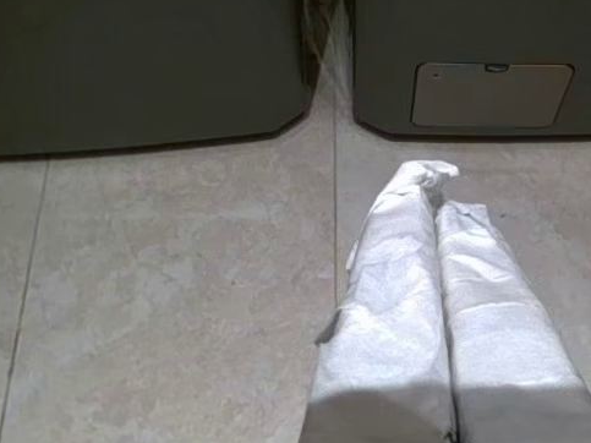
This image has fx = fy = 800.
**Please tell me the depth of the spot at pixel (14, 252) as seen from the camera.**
97.1 centimetres

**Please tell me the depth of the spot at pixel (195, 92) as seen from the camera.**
91.6 centimetres

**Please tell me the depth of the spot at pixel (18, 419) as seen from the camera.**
86.9 centimetres

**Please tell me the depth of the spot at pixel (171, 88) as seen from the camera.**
90.5 centimetres

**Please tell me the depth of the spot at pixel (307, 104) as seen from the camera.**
102.0 centimetres

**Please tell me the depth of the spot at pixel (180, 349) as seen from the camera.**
89.0 centimetres

